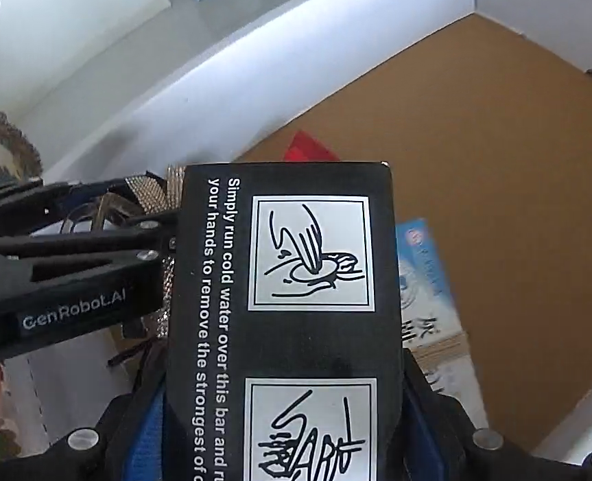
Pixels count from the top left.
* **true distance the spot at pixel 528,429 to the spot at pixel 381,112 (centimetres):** 23.2
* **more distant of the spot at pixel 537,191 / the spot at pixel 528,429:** spot at pixel 537,191
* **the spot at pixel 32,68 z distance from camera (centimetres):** 156.5
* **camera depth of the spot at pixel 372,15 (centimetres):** 29.2
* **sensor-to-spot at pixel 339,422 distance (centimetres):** 11.0
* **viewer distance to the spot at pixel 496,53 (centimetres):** 29.8
